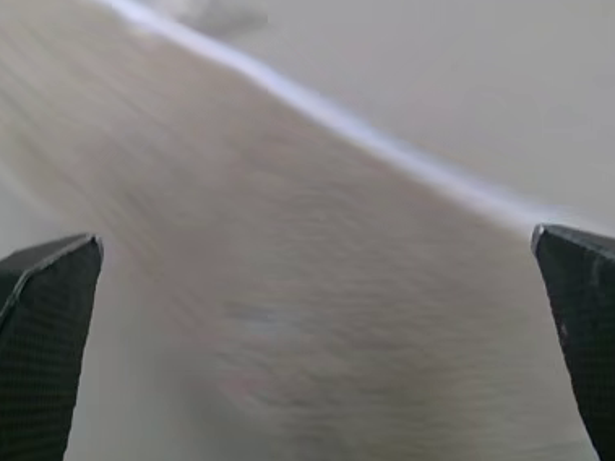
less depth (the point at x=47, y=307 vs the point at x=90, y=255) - The point at x=47, y=307.
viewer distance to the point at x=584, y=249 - 91 mm.
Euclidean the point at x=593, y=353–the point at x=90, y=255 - 74 mm.
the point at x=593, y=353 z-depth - 89 mm.
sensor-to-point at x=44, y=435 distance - 77 mm.
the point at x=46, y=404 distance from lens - 77 mm.
